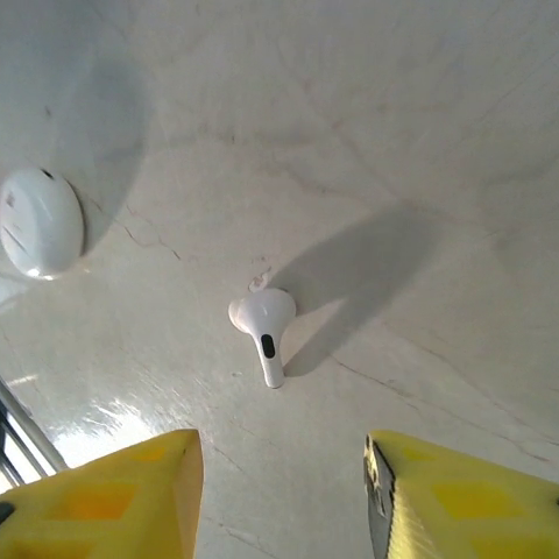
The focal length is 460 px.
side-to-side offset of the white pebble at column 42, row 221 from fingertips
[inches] left 3.9
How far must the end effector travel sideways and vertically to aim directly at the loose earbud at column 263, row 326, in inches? left 0.2 and up 0.1
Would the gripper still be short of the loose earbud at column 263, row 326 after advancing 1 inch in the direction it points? yes
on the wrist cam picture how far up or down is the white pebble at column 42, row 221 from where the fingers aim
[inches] up 0.4
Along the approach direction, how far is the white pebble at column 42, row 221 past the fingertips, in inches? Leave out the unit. 4.4
